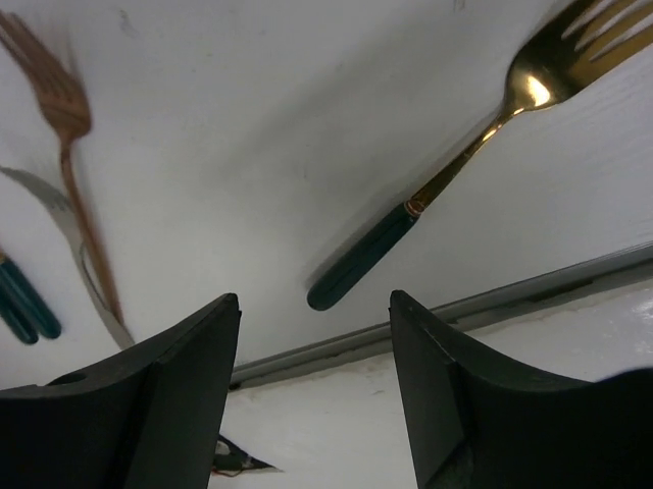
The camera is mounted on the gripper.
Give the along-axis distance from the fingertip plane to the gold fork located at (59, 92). About 8.3 cm.
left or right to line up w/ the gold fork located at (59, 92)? Left.
